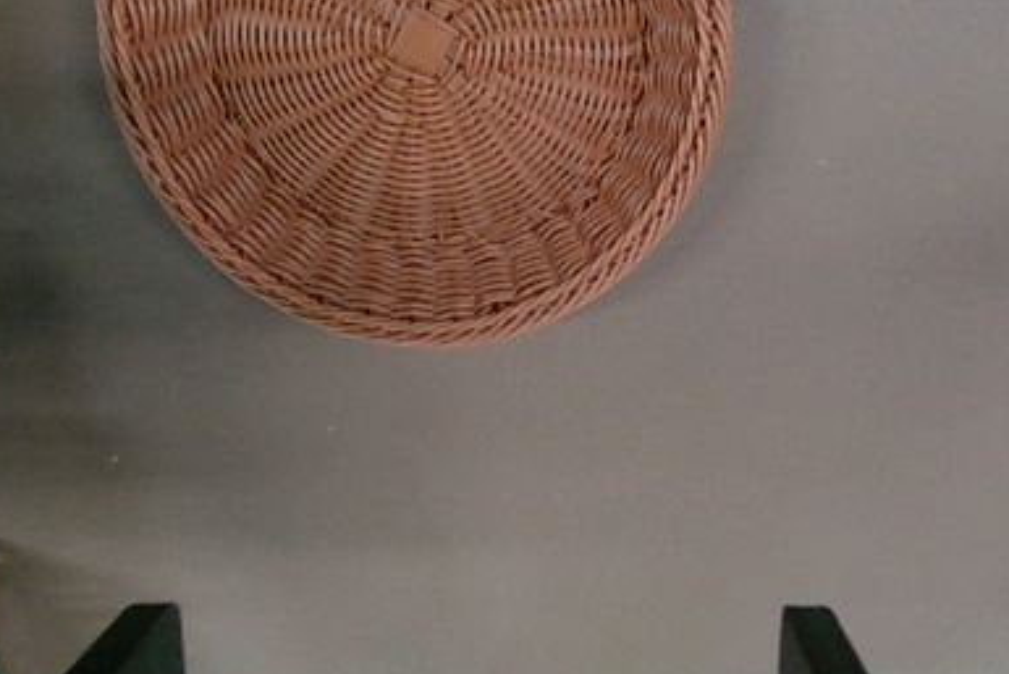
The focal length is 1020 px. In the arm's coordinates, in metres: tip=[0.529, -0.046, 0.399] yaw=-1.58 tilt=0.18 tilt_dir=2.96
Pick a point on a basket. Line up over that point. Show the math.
Basket: at (415, 19)
Spot straight below the gripper: (559, 146)
Error right in the picture ≈ -0.071 m
Error up in the picture ≈ 0.064 m
Picture right, in the arm's axes = (cos(yaw), sin(yaw)) = (cos(-1.58), sin(-1.58)) = (-0.009, -1.000)
Picture up, in the arm's axes = (-sin(yaw), cos(yaw)) = (1.000, -0.009)
Move = error right × picture right + error up × picture up = -0.071 × (-0.009, -1.000) + 0.064 × (1.000, -0.009) = (0.065, 0.070) m
Target = tip + move = (0.529, -0.046) + (0.065, 0.070) = (0.594, 0.024) m
Length of the move = √(0.065² + 0.070²) = 0.096 m
Already lined up (within 0.02 m)? 0.096 ≥ 0.02, so no
